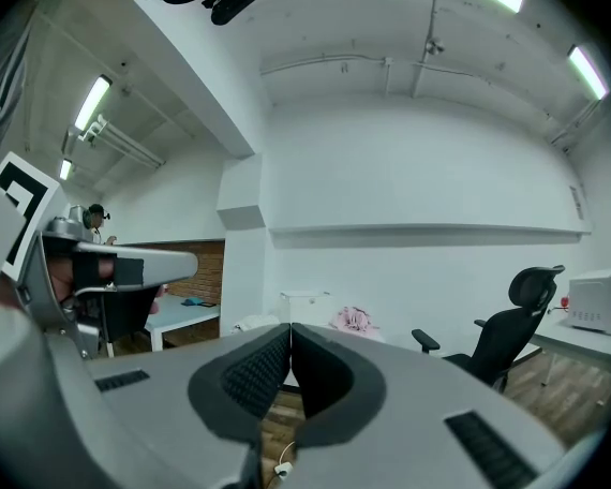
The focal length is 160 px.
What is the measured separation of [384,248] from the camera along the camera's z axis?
1.256 meters

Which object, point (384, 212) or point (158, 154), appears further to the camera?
point (158, 154)

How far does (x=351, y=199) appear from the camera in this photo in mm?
1220

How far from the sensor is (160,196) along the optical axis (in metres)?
1.763

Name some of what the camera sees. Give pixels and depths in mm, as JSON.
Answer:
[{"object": "pink garment", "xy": [356, 320], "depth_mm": 1127}, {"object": "basket", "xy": [302, 301], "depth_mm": 977}]

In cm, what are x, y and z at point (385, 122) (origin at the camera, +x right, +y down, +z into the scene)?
(80.1, -118.3, 130.0)

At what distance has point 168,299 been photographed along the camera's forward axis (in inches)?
50.81

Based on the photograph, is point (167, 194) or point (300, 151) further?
point (167, 194)

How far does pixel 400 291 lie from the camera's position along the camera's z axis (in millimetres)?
1170

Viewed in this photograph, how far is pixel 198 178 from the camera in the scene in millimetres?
1647

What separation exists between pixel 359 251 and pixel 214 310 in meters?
1.359

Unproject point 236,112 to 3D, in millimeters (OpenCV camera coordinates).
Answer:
(-485, -978, 926)

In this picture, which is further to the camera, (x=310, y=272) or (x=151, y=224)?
(x=151, y=224)

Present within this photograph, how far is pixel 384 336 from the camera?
1125 millimetres

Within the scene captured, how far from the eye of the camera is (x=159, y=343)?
67.5 centimetres

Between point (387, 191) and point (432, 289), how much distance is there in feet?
2.824

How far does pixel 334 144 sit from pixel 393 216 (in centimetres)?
82.5

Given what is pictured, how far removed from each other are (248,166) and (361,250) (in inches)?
46.55
